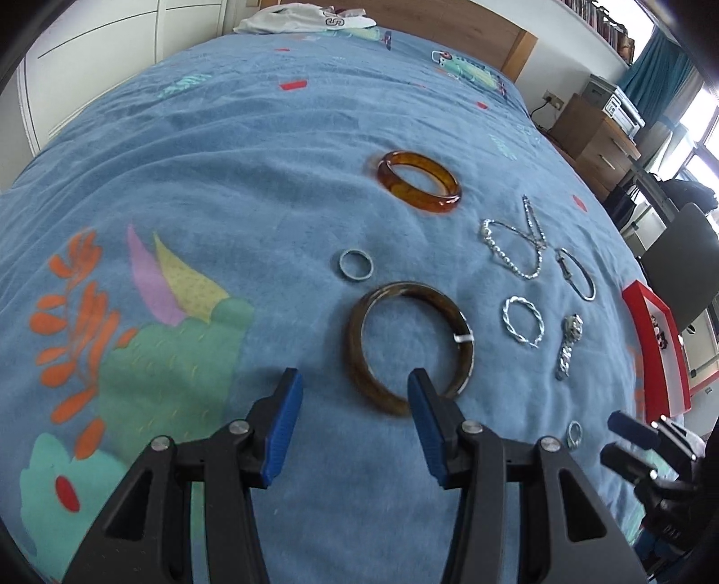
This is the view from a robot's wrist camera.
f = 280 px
**Question:** Taking 80 millimeters as the threshold, is the point at (141, 199) beyond it from the camera? Answer yes or no.
**Answer:** Yes

**Question:** Along the viewing direction, how far away is the point at (289, 152)?
**Answer:** ~190 millimeters

**Question:** What distance separates the point at (276, 412) from the camera?
**Answer:** ~85 millimeters

**Question:** Is the point at (259, 444) nearer than 200 millimeters to the camera or not? Answer yes or no.
**Answer:** Yes

**Question:** Can you measure the point at (141, 199) to the point at (441, 189)?
**Answer:** ~243 millimeters

**Question:** What's the distance to the point at (277, 399) from the camera position?
**Answer:** ~93 millimeters

**Question:** Camera-to-point at (419, 431) range?
**Answer:** ~97 millimeters

